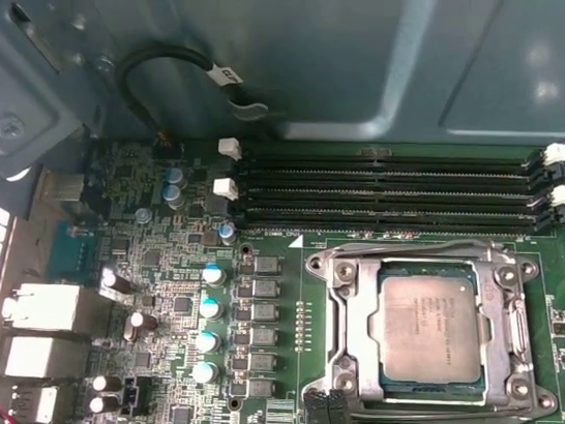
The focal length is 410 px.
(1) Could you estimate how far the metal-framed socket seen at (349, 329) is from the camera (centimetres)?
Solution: ~17.0 cm.
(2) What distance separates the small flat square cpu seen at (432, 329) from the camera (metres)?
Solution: ~0.167 m.
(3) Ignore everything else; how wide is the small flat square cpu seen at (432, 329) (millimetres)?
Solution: ~44 mm.
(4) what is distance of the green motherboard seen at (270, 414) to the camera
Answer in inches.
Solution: ~6.5 in.
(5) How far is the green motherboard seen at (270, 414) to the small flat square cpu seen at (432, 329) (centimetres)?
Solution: ~7.4 cm.
